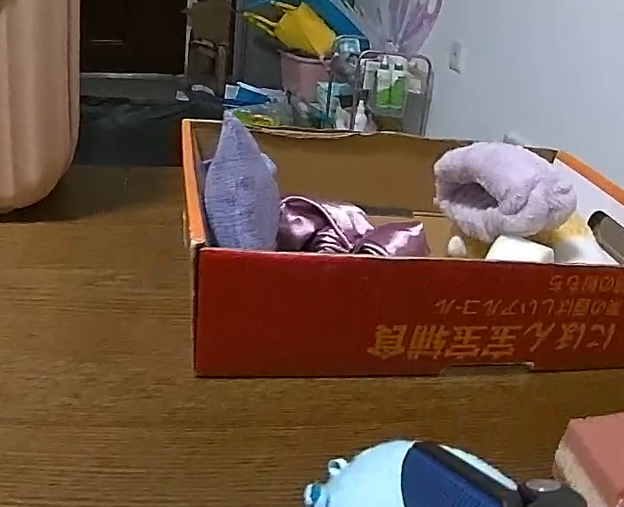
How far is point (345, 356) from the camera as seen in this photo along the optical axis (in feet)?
1.043

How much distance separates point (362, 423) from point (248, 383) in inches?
2.31

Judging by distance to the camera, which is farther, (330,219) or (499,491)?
(330,219)

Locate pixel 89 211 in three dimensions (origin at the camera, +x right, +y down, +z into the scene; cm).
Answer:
(-16.6, -3.3, 47.2)

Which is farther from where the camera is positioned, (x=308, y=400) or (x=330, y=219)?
(x=330, y=219)

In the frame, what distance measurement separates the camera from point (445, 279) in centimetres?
30.6

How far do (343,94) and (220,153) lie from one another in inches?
76.33

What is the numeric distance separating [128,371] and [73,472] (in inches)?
2.84

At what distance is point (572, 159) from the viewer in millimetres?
525

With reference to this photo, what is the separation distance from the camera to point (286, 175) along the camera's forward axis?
0.507m

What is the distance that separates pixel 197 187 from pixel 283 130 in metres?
0.163

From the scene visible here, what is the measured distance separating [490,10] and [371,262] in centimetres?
156.1

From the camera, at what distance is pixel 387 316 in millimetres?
311

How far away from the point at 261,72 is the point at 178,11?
1.837 meters

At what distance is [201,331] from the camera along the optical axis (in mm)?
297

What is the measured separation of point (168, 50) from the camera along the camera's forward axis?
4.488 m

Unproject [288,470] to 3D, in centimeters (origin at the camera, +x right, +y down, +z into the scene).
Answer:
(-0.8, 9.0, 26.2)

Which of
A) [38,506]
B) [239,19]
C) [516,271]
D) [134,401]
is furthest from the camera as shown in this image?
[239,19]

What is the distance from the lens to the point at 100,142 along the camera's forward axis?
1.208 meters

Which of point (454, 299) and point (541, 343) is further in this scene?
point (541, 343)

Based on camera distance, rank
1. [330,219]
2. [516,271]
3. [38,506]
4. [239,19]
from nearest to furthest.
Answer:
[38,506]
[516,271]
[330,219]
[239,19]

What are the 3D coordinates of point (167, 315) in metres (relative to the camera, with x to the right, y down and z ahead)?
(-0.080, 0.034, 0.358)

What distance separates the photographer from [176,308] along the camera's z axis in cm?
36.4
